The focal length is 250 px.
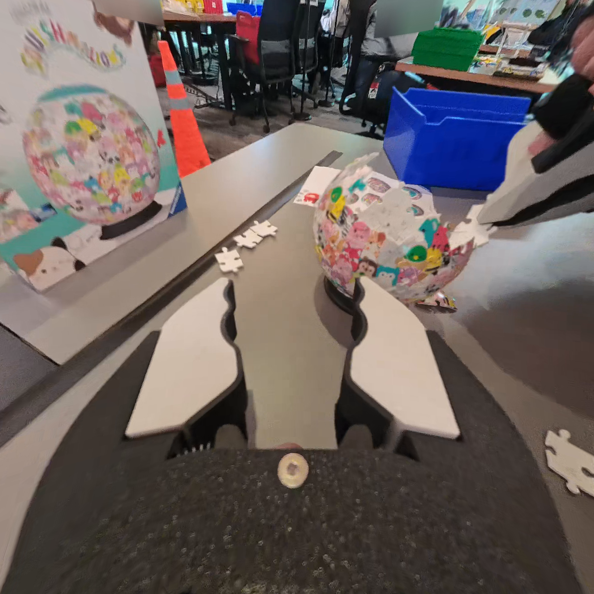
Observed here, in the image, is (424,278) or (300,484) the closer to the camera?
(300,484)

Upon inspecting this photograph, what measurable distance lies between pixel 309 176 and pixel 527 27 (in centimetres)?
239.0

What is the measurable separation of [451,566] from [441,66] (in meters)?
1.802

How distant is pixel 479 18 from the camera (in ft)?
7.158

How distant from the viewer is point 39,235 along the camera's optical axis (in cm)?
21.6

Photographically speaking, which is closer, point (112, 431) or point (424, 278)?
point (112, 431)

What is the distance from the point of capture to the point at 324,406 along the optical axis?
183 millimetres

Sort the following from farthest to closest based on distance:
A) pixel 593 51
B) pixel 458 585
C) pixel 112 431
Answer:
pixel 593 51 > pixel 112 431 > pixel 458 585

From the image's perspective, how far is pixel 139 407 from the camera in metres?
0.064

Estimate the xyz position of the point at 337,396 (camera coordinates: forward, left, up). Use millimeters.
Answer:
(188, -31, -75)

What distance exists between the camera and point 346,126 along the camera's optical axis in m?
2.860

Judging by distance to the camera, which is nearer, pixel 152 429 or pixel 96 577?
pixel 96 577

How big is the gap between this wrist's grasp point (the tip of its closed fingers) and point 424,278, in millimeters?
92

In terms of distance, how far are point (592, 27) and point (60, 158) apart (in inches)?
15.09

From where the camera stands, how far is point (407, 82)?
1626 millimetres

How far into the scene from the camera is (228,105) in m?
2.890

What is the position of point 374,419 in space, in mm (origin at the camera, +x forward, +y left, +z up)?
(66, -21, -32)

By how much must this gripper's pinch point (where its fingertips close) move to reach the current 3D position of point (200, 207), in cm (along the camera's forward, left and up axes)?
(20.7, 13.4, 11.6)

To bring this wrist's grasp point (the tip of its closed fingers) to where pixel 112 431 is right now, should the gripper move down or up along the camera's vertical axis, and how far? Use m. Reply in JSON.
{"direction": "down", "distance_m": 0.042}

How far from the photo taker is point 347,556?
39 millimetres

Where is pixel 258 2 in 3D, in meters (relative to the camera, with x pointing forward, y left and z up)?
(2.857, 0.445, 3.378)

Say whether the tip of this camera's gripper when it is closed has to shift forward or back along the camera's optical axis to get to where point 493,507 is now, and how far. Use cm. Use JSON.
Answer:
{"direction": "back", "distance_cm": 9.6}

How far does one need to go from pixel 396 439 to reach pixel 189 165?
6.550 ft

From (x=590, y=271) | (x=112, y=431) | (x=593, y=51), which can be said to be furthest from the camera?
(x=590, y=271)

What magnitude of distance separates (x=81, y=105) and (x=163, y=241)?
0.131 m

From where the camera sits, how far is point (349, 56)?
5.747 ft

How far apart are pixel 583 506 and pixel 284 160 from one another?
545mm
